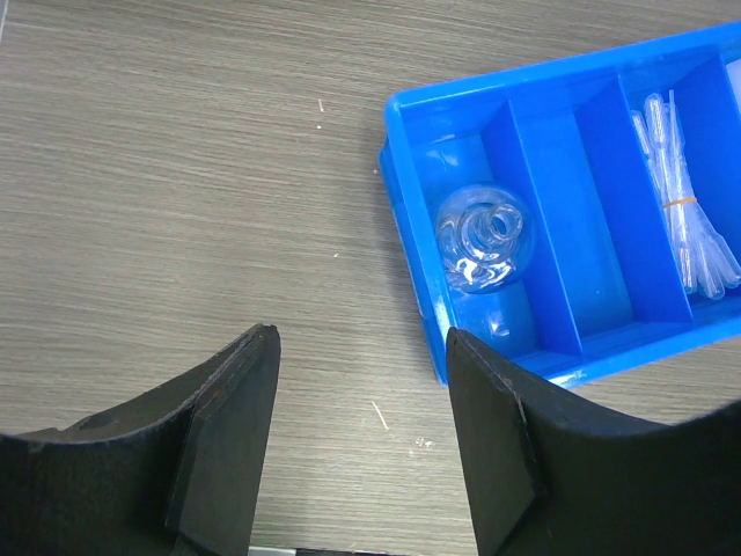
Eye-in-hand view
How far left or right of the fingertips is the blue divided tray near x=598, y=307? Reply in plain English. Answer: Just about 185 millimetres to the right.
